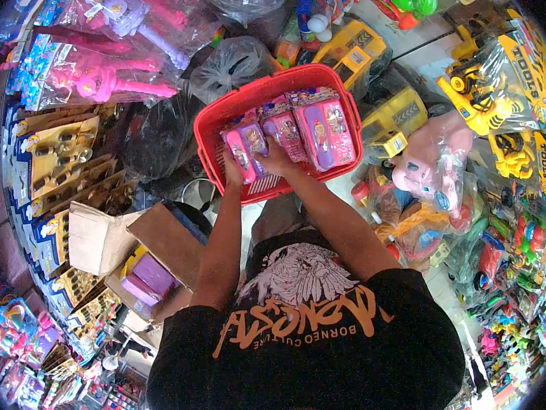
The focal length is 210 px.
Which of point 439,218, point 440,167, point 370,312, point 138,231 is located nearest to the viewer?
point 370,312

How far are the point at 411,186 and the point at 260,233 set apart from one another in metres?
0.723

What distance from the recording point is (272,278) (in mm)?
314

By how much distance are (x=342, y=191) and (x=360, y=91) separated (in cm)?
67.6

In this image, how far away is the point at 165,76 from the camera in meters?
0.433

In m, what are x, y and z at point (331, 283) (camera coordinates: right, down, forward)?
(0.086, 0.115, 0.285)

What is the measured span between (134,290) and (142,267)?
11.0 centimetres

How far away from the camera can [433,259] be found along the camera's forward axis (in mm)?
1111

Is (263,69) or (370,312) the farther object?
(263,69)

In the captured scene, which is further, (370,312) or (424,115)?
(424,115)

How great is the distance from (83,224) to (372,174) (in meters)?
1.361

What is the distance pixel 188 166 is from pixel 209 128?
0.690 metres

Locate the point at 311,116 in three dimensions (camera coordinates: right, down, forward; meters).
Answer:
(0.088, -0.200, 0.444)

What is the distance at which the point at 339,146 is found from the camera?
1.551 feet

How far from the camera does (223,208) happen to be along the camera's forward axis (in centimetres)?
50.6

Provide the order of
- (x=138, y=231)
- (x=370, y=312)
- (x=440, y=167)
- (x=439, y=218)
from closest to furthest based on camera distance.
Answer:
1. (x=370, y=312)
2. (x=138, y=231)
3. (x=440, y=167)
4. (x=439, y=218)

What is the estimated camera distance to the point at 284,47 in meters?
0.790

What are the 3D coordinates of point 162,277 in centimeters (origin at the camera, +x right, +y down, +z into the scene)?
(-46.4, 30.6, 76.5)

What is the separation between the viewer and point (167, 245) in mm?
508

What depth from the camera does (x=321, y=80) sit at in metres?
0.440

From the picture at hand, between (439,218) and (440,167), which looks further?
(439,218)

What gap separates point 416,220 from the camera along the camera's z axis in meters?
0.958

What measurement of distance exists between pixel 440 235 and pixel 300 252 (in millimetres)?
1024
